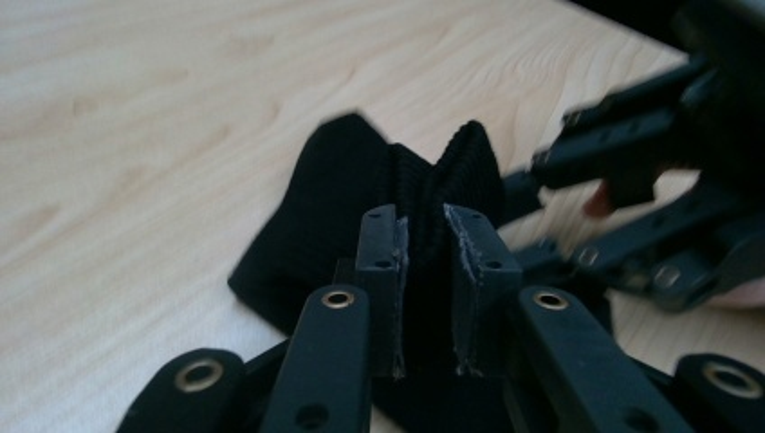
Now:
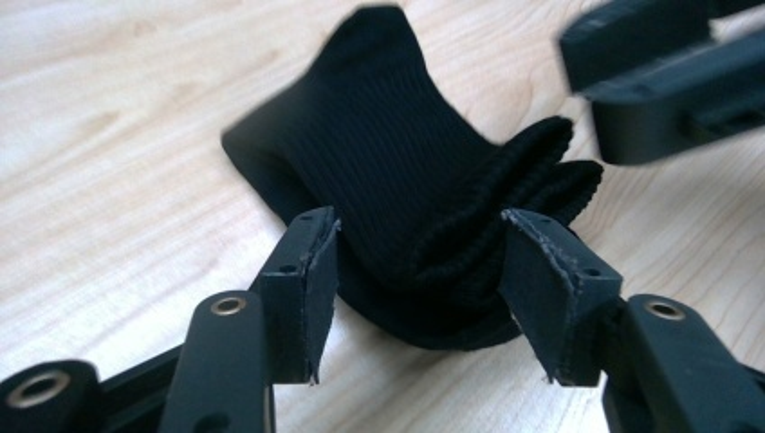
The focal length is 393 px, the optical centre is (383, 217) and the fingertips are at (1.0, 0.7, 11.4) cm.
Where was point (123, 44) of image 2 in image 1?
[60, 124]
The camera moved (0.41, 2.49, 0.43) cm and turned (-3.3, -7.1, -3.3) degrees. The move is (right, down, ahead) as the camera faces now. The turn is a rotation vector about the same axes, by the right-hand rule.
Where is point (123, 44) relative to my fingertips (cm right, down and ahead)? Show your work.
In image 1: (60, 124)
Lens distortion: small
Without the rotation = (60, 124) rotated by (3.3, 7.1, 3.3) degrees = (136, 93)
Shift in y = 93 − 44 = 49 px
Pixels from centre = 93 − 217 = -124 px
Depth = (focal length × move down − pixels from centre × move ahead) ÷ shift = (393 × 2.49 − (-124) × 0.43) ÷ 49 = (978.57 − (-53.32)) ÷ 49 = 1031.89 ÷ 49 = 21.1 cm
Right of the camera ≈ -14.1 cm
Down from the camera ≈ -9.4 cm
From the fingertips = (right, down, depth) − fingertips = (-14.1, -9.4, 21.1) − (1.0, 0.7, 11.4) = (-15.1, -10.1, 9.7) cm
Between the fingers? no
